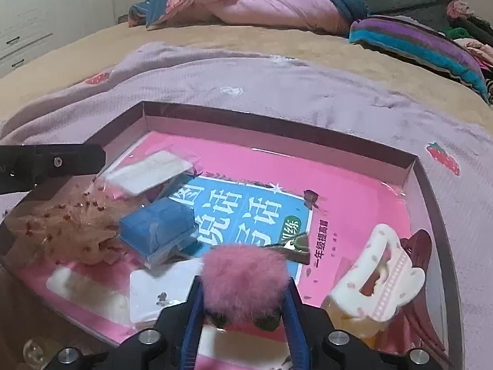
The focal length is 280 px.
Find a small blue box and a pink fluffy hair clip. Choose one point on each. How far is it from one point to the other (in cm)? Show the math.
Small blue box: at (159, 229), depth ~ 16.2 cm
Pink fluffy hair clip: at (244, 279), depth ~ 10.3 cm
Gap in the image plane ~ 5.4 cm
Depth gap = 16.2 - 10.3 = 5.9 cm
Straight-line distance = sqrt(gap in the image plane**2 + depth gap**2) = sqrt(5.4**2 + 5.9**2) = 8.0 cm
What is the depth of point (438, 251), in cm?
16.1
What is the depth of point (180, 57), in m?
0.460
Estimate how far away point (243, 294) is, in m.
0.101
